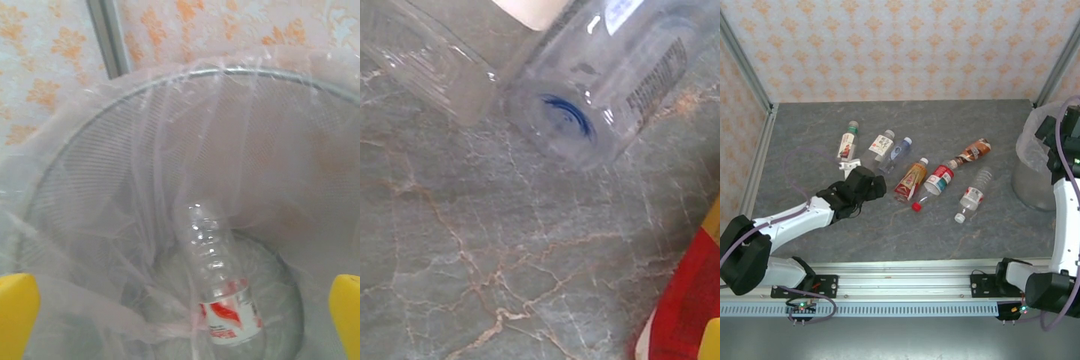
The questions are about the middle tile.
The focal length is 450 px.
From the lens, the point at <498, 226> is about 19.4 cm away.
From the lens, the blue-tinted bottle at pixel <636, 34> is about 18.7 cm away.
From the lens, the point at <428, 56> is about 17.0 cm away.
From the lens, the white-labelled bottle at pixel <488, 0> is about 16.6 cm away.
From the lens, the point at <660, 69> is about 18.3 cm away.
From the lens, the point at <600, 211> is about 21.6 cm away.
